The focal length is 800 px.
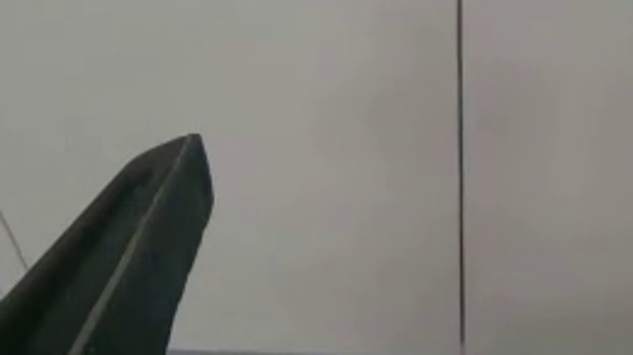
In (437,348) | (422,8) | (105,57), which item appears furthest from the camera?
(437,348)

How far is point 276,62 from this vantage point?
0.557m

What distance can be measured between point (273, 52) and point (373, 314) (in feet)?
0.904

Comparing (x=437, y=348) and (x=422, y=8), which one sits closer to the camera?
(x=422, y=8)

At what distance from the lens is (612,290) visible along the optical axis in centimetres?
64.6

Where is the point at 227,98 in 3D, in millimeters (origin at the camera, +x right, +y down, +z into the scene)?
(-60, -56, 585)

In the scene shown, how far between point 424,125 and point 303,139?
9.0cm

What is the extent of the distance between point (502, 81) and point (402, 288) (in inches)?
8.92

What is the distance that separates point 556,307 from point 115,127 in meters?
0.383

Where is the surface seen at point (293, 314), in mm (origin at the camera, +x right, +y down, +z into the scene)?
(-19, 123, 733)

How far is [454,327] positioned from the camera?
28.00 inches

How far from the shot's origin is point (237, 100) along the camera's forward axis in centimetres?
58.3

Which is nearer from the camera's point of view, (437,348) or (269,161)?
(269,161)

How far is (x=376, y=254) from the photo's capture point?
0.664m

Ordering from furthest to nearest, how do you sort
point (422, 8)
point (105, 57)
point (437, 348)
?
point (437, 348), point (105, 57), point (422, 8)

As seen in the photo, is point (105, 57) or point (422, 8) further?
point (105, 57)

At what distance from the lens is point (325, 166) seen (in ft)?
2.001

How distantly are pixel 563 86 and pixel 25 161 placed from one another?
40.8cm

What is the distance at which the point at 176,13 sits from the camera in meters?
0.546

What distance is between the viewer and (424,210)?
62.4 centimetres

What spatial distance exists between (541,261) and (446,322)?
11.3cm

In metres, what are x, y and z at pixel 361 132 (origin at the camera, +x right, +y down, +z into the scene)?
(0.033, -0.033, 0.584)

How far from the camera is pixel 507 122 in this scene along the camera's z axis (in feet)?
1.820
